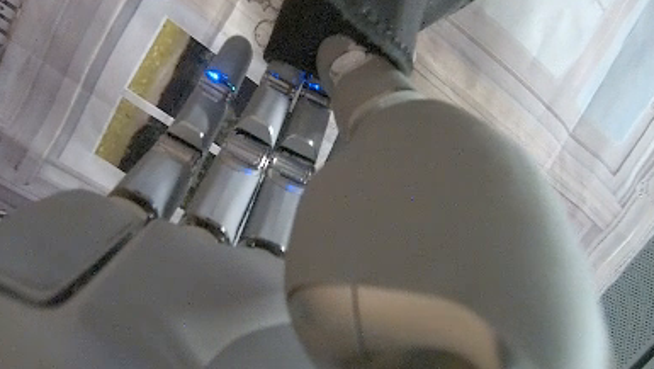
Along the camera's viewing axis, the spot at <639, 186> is 51.3 centimetres out.
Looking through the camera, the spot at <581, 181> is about 47.9 centimetres away.
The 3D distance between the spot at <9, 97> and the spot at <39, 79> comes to 3.8 centimetres.
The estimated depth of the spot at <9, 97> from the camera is 35.1 centimetres.
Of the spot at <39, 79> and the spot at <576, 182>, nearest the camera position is the spot at <39, 79>.
